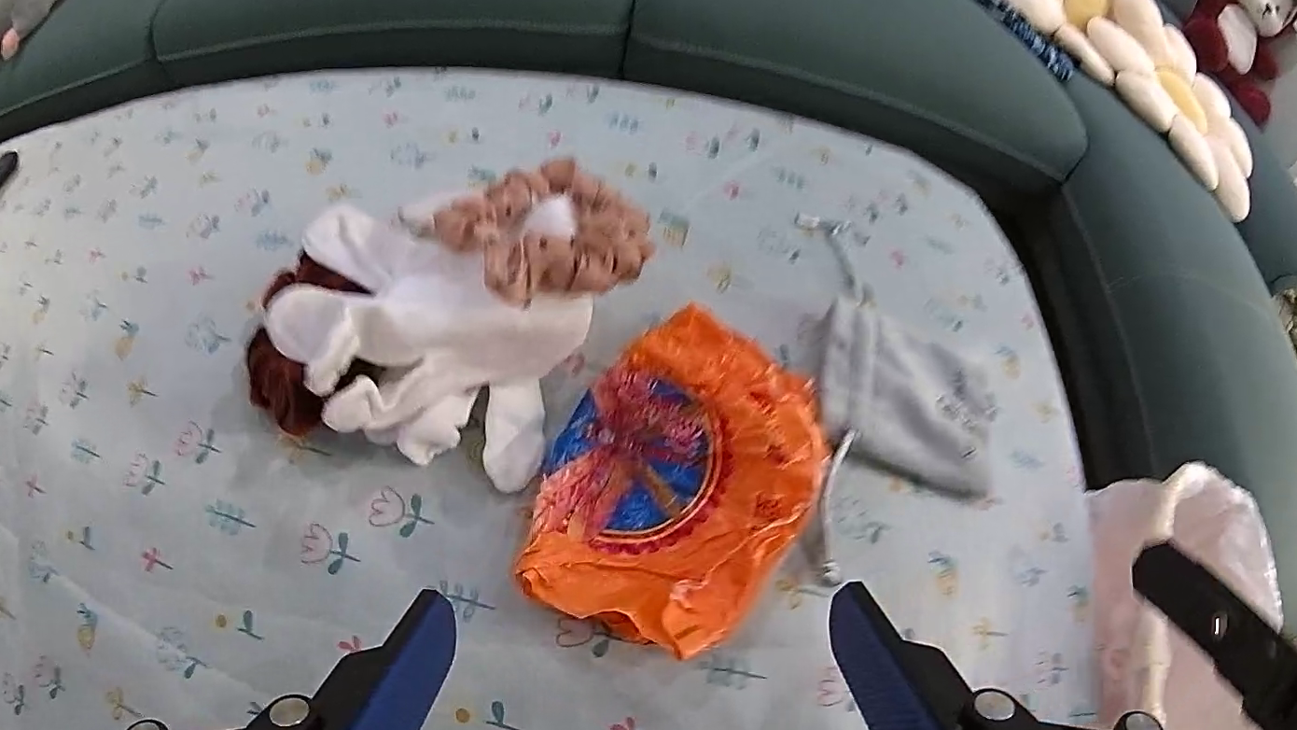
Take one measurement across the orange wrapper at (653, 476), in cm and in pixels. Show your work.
Physical span ≈ 8.8 cm
Edge pixels: (569, 421), (778, 559)
Span in the image = sqrt((778 - 569)^2 + (559 - 421)^2) = 250 px
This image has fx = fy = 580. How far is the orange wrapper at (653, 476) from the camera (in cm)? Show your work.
Depth = focal length * physical span / span in the image = 580 * 8.8 / 250 = 20.4 cm
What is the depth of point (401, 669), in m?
0.09
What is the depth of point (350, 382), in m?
0.16
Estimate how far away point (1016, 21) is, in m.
0.62
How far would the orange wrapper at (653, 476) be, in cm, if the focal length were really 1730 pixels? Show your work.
Depth = focal length * physical span / span in the image = 1730 * 8.8 / 250 = 60.9 cm
